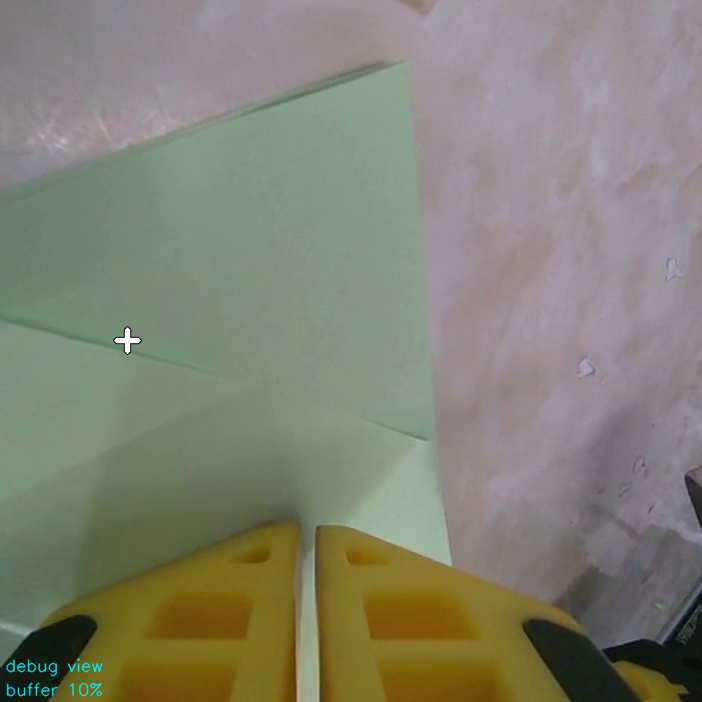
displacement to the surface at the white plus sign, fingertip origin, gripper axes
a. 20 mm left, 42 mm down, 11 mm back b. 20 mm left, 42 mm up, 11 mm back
b

